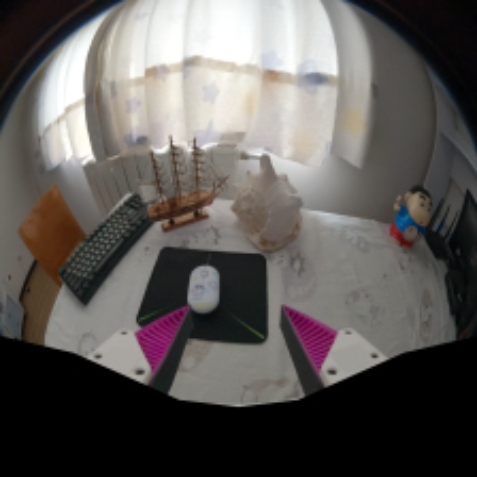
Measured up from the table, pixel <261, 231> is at 37 millimetres.
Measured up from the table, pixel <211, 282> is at 31 millimetres.
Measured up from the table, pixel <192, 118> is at 228 millimetres.
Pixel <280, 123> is 224 millimetres above the table.
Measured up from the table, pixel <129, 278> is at 0 millimetres.
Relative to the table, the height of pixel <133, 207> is 37 millimetres.
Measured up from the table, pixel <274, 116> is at 248 millimetres.
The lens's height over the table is 335 millimetres.
